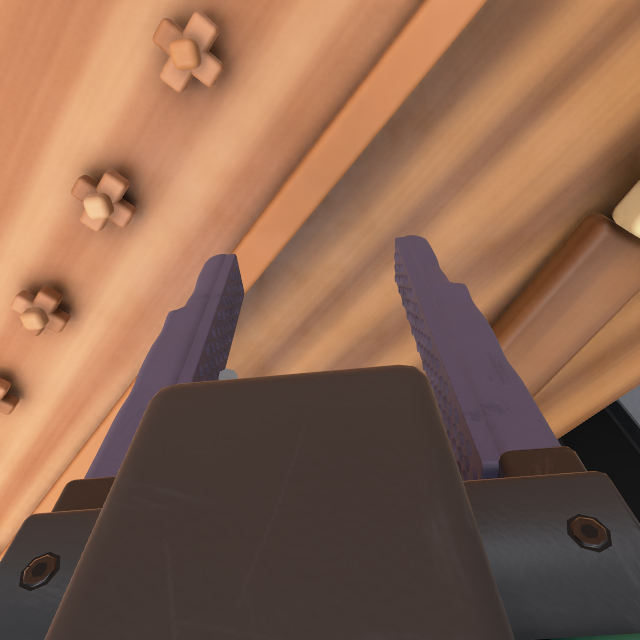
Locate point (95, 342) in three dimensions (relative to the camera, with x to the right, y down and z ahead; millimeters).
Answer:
(-125, 13, 257)

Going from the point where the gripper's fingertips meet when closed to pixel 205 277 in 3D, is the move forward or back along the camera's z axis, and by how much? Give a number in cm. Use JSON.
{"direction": "back", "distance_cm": 1.9}

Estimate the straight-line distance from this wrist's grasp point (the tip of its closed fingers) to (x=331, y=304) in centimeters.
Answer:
11.4

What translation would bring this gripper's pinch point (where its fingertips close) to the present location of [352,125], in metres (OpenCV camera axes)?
(0.014, -0.061, 0.022)

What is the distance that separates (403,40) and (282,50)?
0.155 feet

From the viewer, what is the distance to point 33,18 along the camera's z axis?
0.177 metres

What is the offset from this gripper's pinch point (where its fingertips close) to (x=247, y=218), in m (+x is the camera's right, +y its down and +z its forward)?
(-0.034, -0.029, 0.052)

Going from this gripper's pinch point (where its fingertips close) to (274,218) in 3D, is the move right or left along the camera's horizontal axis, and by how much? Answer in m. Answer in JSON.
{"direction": "left", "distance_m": 0.020}

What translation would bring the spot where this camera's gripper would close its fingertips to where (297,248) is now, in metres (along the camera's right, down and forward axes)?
(-0.012, -0.021, 0.093)

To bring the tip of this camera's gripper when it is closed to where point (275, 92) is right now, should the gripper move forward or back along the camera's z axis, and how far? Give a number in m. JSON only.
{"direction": "forward", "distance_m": 0.024}

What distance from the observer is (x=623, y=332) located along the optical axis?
294 millimetres

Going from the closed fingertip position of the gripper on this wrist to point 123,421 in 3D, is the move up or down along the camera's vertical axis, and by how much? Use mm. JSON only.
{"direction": "down", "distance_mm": 40}

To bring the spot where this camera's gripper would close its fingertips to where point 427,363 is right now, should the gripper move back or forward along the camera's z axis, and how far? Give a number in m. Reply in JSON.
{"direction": "back", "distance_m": 0.047}

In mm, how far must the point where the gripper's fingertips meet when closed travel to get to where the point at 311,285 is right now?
106

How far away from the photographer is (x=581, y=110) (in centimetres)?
22.4

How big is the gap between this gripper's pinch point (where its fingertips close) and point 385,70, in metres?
0.083

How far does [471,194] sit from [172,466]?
0.781 ft

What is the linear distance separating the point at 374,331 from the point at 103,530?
26.0 centimetres

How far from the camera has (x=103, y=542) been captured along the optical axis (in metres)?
0.036

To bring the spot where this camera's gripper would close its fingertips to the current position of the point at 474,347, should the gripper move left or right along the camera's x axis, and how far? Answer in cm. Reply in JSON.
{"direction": "right", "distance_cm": 3.6}
